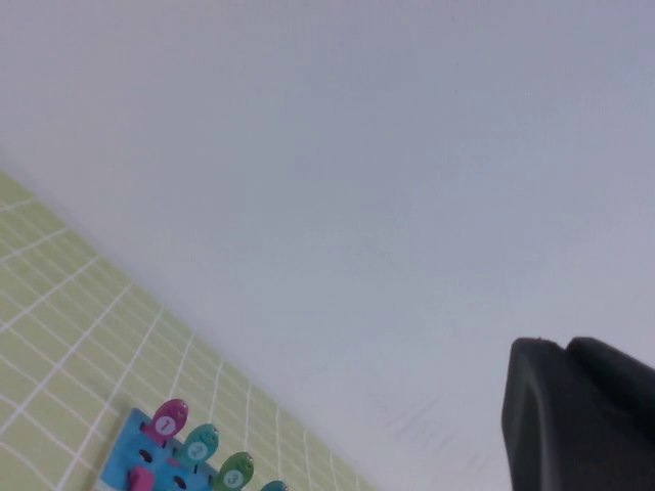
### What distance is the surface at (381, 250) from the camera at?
Roughly 28.3 inches.

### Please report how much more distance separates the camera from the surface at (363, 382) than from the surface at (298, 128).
Roughly 4.3 inches.

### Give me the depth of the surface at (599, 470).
Roughly 2.7 inches.

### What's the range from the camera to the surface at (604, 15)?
Roughly 25.2 inches.

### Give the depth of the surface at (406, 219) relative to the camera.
Roughly 27.9 inches.

